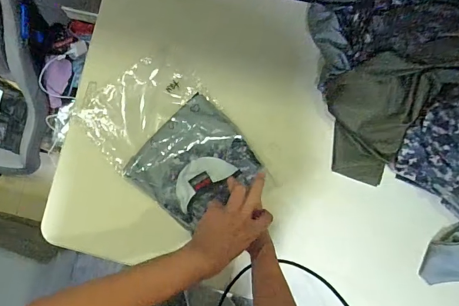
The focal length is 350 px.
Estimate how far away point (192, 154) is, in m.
0.64
